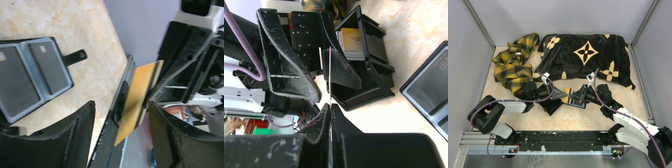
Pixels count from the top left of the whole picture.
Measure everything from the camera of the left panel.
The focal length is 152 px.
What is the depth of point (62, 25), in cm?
32.3
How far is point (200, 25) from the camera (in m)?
0.194
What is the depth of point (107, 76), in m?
0.472
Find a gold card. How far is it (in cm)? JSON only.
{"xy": [138, 105], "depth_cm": 14.6}
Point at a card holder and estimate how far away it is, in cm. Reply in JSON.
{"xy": [19, 79], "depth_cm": 20.5}
